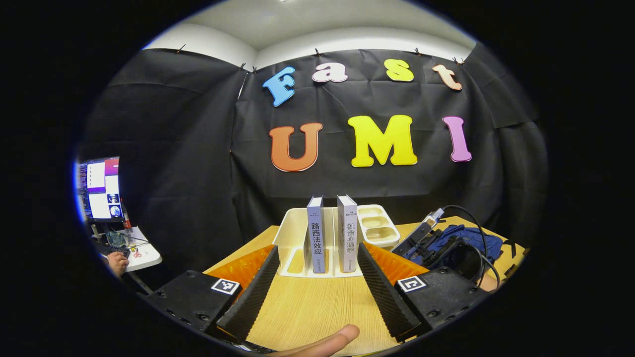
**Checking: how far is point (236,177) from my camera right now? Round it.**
I'd estimate 33 inches.

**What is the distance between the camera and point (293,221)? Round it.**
It's 21 inches away.

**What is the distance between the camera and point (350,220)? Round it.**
I'd say 14 inches.

